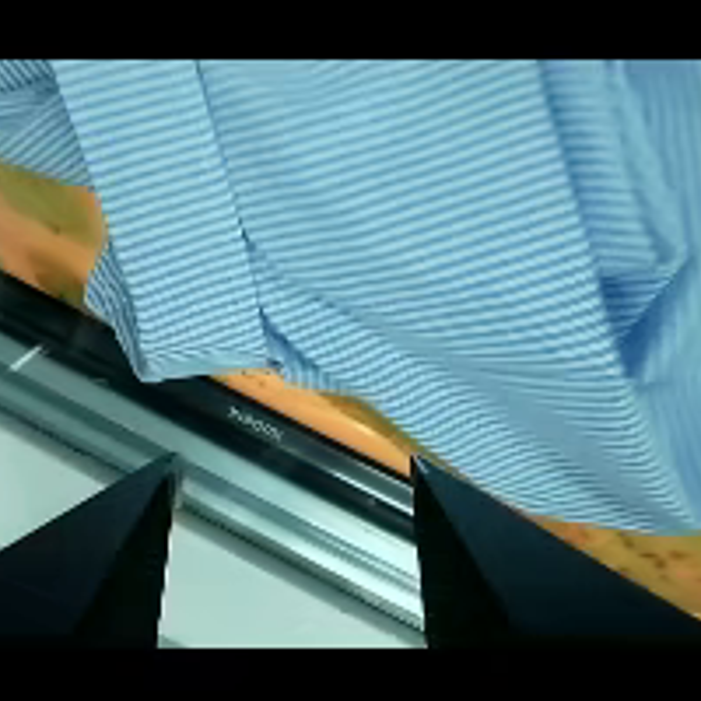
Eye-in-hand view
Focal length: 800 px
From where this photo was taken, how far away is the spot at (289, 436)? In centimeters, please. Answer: Approximately 39.8 centimeters.
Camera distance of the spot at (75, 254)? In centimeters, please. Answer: Approximately 40.3 centimeters.
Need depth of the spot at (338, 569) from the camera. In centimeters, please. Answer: Approximately 39.9 centimeters.
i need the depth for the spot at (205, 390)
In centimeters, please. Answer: Approximately 40.5 centimeters.
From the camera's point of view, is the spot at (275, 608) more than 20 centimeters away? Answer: Yes.
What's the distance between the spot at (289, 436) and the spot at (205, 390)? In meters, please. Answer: Approximately 0.050 meters.
